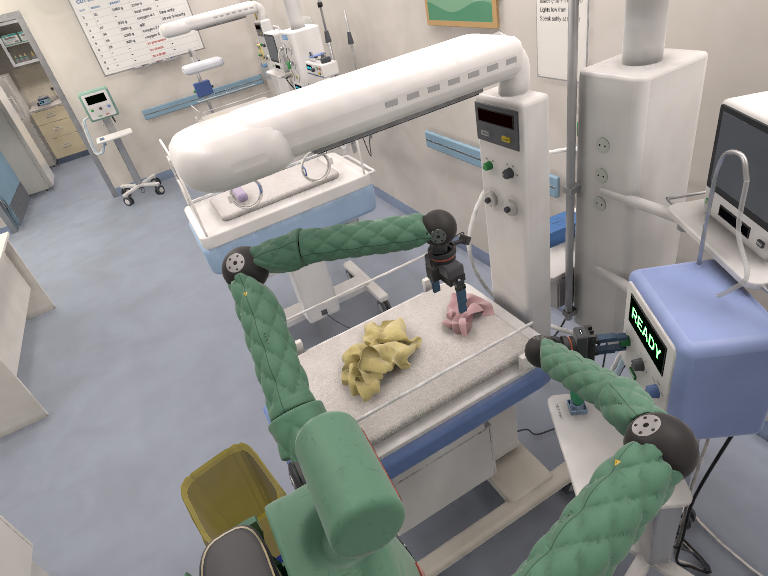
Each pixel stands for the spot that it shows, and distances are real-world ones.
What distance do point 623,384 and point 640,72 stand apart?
0.907 m

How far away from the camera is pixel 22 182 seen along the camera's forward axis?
284.85 inches

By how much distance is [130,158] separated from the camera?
21.319 ft

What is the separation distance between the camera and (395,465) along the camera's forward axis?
1499mm

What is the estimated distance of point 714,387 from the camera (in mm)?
1089

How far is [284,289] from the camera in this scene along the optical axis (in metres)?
3.971

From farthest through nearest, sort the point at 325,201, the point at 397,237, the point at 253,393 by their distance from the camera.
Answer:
the point at 253,393
the point at 325,201
the point at 397,237

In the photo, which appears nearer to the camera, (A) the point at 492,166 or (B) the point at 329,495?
(B) the point at 329,495

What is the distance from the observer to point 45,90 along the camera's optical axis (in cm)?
850.5

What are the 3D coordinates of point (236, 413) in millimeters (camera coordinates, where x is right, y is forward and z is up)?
(-864, 2966, -735)

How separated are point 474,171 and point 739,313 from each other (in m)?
2.397

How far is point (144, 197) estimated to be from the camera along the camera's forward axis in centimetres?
638.3

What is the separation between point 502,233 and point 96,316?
373.4cm

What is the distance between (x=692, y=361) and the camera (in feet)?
3.440

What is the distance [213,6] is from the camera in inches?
244.49

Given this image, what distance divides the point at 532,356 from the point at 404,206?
3353mm

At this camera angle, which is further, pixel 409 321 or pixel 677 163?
pixel 409 321

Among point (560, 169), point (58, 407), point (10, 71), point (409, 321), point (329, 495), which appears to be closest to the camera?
point (329, 495)

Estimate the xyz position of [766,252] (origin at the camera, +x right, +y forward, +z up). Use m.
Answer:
(0.859, 1.137, 0.080)

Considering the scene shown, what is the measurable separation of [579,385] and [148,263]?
459.1 cm

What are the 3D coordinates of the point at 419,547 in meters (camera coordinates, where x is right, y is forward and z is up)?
(0.149, 2.119, -1.086)

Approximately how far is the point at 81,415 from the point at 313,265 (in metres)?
1.780

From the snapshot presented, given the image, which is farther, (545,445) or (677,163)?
(545,445)
